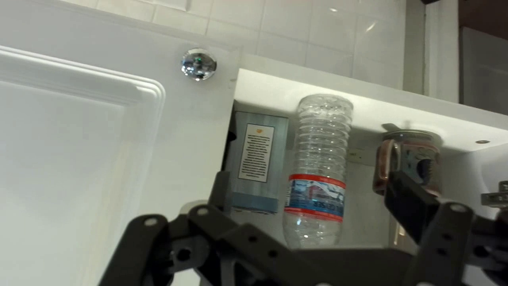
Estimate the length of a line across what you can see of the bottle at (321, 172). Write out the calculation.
Actual size ≈ 5.6 cm
Edge pixels: (293, 169), (345, 175)
Size in the image = √((345 − 293)² + (175 − 169)²) = 52 px
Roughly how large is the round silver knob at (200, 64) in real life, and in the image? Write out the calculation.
Actual size ≈ 3.0 cm
Edge pixels: (183, 56), (214, 72)
Size in the image = √((214 − 183)² + (72 − 56)²) = 35 px
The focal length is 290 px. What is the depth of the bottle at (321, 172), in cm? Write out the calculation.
Depth = focal length × actual size ÷ size in the image = 290 × 5.6 ÷ 52 = 31.2 cm
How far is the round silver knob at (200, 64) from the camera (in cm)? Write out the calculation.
Depth = focal length × actual size ÷ size in the image = 290 × 3.0 ÷ 35 = 24.9 cm
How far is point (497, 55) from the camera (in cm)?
204.0
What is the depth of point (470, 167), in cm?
41.7
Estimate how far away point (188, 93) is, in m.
0.262
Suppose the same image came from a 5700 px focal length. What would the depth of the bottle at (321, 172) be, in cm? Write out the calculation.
Depth = focal length × actual size ÷ size in the image = 5700 × 5.6 ÷ 52 = 613.8 cm
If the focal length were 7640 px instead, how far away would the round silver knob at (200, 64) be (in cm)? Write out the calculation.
Depth = focal length × actual size ÷ size in the image = 7640 × 3.0 ÷ 35 = 654.9 cm
